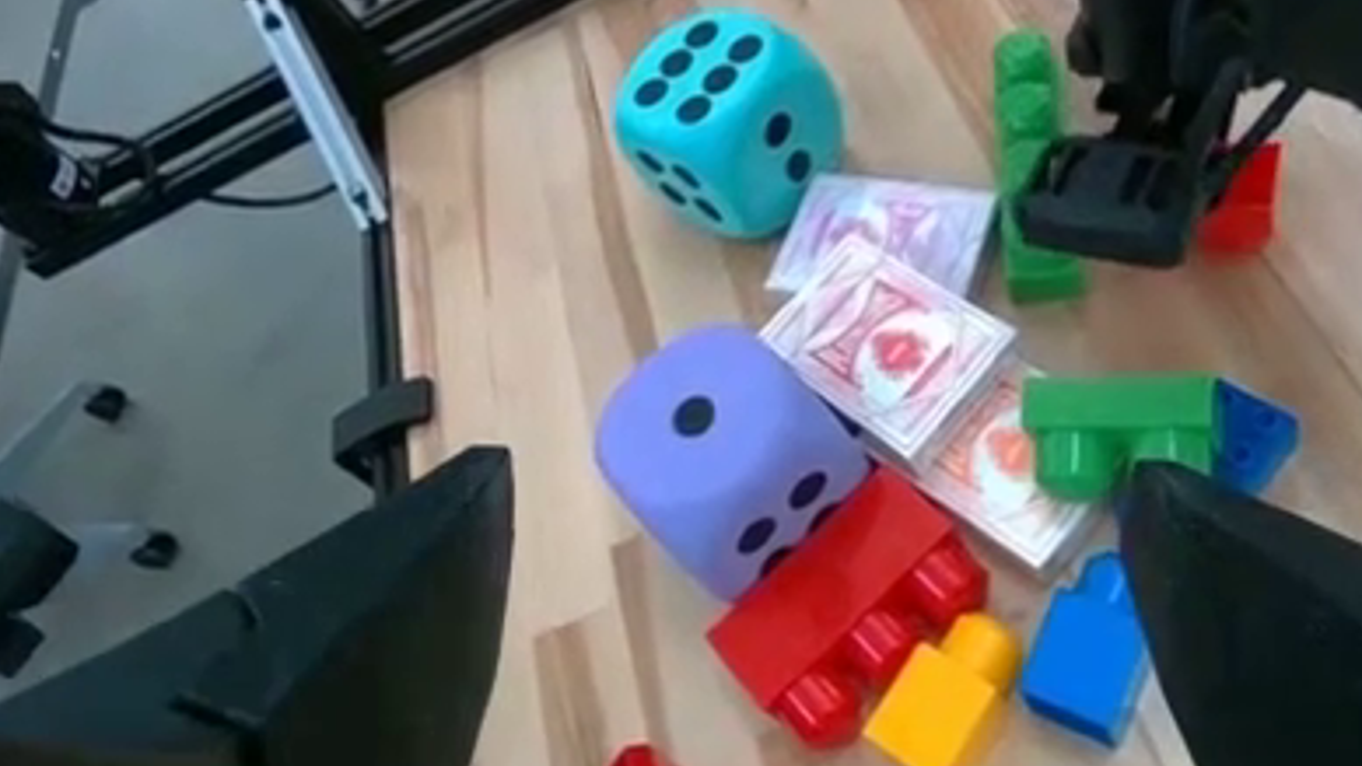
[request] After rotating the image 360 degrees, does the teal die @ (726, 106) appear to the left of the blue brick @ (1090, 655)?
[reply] Yes
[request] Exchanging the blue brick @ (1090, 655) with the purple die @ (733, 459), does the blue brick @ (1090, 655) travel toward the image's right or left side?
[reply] Left
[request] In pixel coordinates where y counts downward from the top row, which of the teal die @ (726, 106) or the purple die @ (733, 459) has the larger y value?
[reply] The purple die
